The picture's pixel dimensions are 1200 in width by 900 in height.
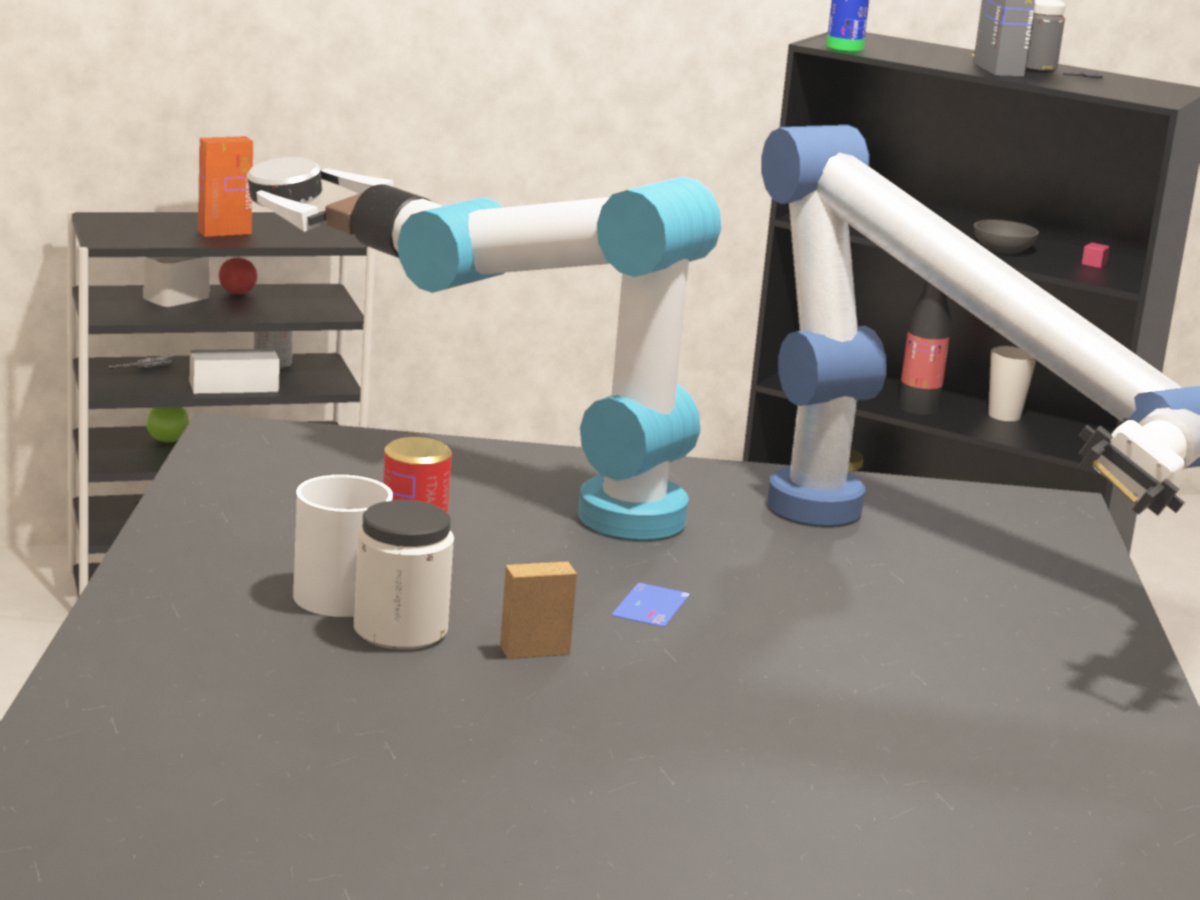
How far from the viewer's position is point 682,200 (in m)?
2.25

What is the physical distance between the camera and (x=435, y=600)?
2047mm

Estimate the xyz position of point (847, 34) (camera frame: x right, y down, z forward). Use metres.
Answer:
(0.347, -0.583, 3.126)

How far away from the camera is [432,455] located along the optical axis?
218.8cm

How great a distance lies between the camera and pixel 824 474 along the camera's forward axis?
2.42 metres

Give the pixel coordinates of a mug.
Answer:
(331, 540)

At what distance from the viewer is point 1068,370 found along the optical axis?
221.8 centimetres

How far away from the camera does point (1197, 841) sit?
6.038 ft

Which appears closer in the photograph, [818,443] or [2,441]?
[818,443]

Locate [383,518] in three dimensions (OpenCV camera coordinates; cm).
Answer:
(-19.8, 6.3, 203.8)

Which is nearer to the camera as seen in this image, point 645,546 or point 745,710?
point 745,710

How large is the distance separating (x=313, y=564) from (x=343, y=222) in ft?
1.72

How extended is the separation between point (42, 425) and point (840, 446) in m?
2.37

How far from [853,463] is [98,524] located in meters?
1.56

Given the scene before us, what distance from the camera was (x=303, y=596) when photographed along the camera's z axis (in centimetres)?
211.8

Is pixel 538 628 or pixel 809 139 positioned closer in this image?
pixel 538 628

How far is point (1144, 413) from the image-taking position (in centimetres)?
216.5

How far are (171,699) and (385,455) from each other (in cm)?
37.7
